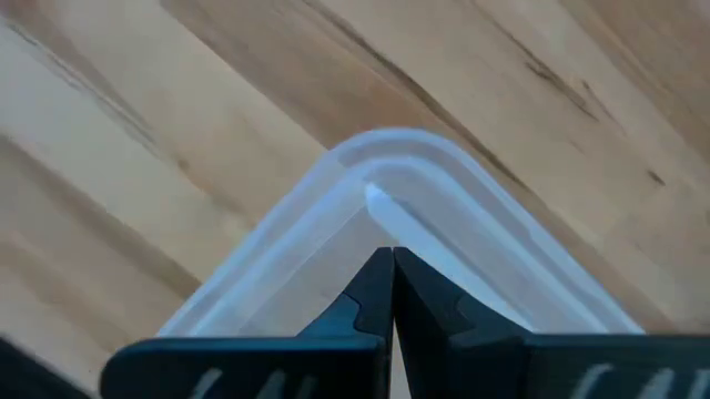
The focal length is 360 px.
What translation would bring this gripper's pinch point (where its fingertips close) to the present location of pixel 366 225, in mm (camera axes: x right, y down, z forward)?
(-9, -8, 45)

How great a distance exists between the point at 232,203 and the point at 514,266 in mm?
128

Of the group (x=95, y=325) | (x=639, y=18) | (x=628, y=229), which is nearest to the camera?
(x=639, y=18)

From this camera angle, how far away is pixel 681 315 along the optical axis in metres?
0.164

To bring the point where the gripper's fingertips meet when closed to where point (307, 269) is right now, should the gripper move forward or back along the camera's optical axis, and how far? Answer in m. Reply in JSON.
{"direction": "forward", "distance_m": 0.051}

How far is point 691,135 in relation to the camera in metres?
0.143

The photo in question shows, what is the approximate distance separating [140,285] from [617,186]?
21.8 centimetres

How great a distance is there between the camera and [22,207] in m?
0.162

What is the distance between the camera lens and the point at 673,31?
0.438 ft

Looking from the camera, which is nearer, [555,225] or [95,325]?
[555,225]

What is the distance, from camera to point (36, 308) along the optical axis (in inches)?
6.93

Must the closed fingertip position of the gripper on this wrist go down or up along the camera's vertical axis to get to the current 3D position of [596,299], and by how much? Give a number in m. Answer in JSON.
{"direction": "down", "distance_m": 0.027}

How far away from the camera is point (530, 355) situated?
35mm

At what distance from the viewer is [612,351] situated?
3.5 cm

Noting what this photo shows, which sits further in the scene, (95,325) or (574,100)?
(95,325)

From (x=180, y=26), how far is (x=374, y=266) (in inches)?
4.84

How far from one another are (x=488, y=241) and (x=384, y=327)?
10.9 centimetres

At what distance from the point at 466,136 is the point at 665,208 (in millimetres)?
91

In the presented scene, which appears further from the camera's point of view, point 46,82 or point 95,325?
point 95,325

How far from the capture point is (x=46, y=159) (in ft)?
0.510

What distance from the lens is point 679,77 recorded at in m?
0.137

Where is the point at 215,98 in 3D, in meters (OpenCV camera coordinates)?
(-0.060, -0.042, 0.146)

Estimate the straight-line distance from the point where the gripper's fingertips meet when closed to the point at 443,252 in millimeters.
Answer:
56

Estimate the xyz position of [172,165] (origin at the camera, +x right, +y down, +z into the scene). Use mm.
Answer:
(-82, -15, 154)

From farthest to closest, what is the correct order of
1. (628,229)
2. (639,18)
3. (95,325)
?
(95,325) → (628,229) → (639,18)

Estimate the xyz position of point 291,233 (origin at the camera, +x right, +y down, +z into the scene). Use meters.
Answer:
(-0.031, 0.014, 0.158)

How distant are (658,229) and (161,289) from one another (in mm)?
226
